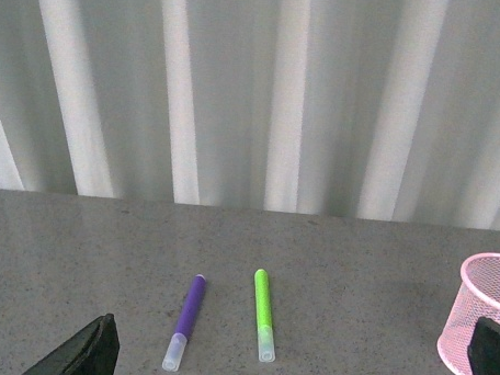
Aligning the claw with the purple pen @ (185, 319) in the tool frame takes 7.5 cm to the left and 22.7 cm down.
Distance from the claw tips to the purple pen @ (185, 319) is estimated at 36.4 cm.
